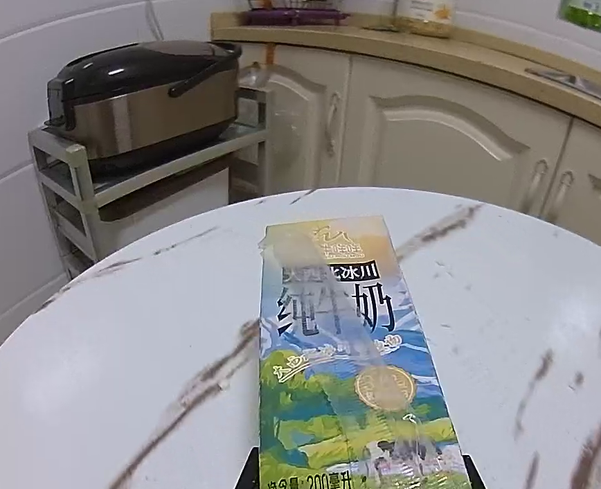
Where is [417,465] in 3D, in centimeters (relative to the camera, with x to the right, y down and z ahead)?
(2.5, 4.8, 8.8)

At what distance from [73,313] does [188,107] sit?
0.572 metres

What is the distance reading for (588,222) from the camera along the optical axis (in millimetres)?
614

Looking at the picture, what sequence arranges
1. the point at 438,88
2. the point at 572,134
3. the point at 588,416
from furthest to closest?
the point at 438,88
the point at 572,134
the point at 588,416

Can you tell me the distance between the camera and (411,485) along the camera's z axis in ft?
0.273

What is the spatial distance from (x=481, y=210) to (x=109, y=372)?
12.58 inches

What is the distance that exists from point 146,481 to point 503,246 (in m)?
0.295

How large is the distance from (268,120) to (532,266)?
712 mm

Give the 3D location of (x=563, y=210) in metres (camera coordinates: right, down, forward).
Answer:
(0.413, -0.076, 0.638)

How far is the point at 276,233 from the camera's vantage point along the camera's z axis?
0.558 feet

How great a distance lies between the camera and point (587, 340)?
23.8cm

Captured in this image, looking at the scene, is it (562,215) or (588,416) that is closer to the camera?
(588,416)

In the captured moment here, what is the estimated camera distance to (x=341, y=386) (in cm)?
10.8

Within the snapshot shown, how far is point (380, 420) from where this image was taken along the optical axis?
3.89 inches

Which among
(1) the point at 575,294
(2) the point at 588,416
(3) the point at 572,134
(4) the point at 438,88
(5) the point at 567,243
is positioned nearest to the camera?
(2) the point at 588,416

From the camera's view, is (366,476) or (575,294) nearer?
(366,476)

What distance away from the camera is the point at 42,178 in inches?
31.44

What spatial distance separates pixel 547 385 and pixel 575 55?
111.6 centimetres

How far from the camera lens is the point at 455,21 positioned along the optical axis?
113.7cm

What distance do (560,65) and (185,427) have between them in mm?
1213

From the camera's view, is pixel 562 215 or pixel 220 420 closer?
pixel 220 420

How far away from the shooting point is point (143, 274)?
28.8cm

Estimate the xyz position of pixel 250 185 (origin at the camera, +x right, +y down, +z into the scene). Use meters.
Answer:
(-0.112, -0.134, 1.002)
